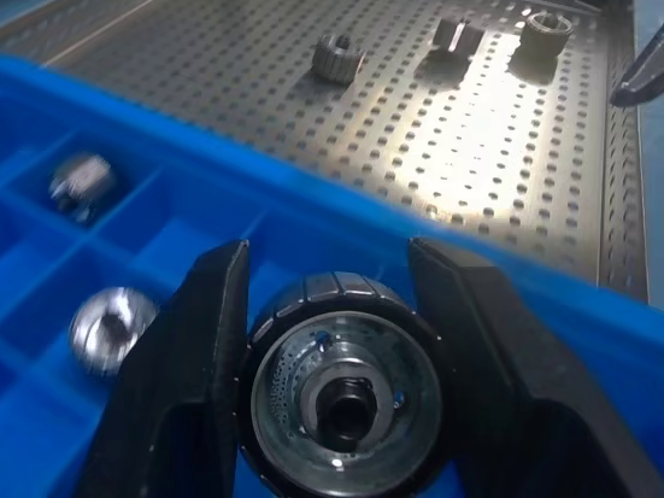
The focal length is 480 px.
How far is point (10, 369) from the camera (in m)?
0.181
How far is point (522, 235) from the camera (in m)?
0.253
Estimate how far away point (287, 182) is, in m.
0.194
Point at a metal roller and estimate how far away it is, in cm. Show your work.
Location: (340, 384)
Edge pixels: (241, 385), (442, 385)
Span in the image = 442 - 241 = 201 px
Actual span ≈ 3.3 cm
Depth = focal length × actual span / span in the image = 480 × 3.3 / 201 = 7.9 cm
